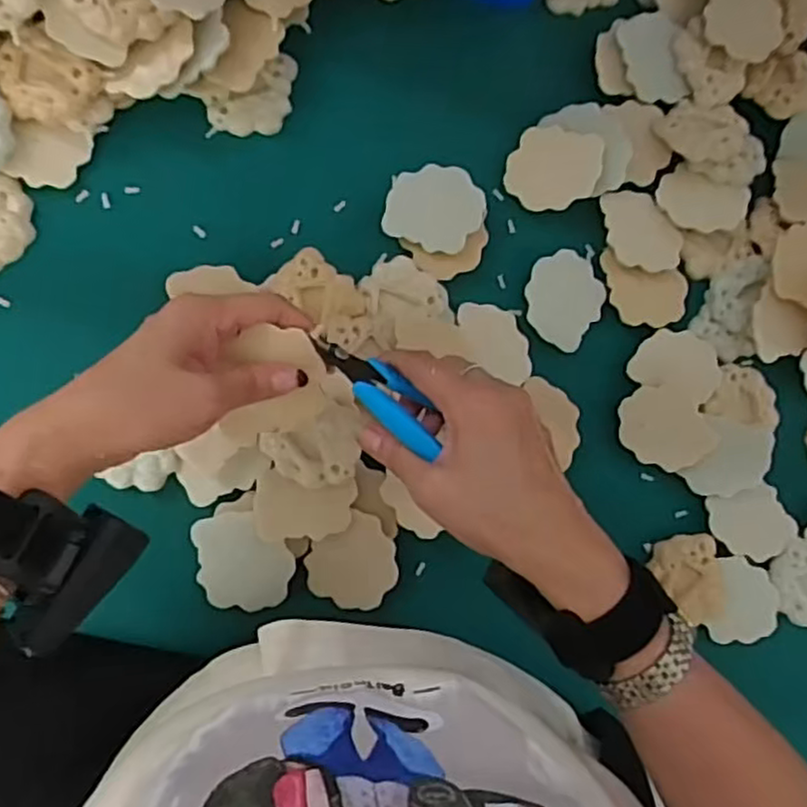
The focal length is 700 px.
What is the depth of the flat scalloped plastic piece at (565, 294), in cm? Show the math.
Endpoints: (565, 249), (565, 352)
Actual size ≈ 7.3 cm
Apparent size = 352 − 249 = 103 px
Depth = focal length × actual size / apparent size = 700 × 7.3 / 103 = 49.6 cm
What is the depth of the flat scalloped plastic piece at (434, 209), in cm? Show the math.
Endpoints: (383, 212), (487, 212)
Actual size ≈ 7.0 cm
Apparent size = 487 − 383 = 104 px
Depth = focal length × actual size / apparent size = 700 × 7.0 / 104 = 47.1 cm
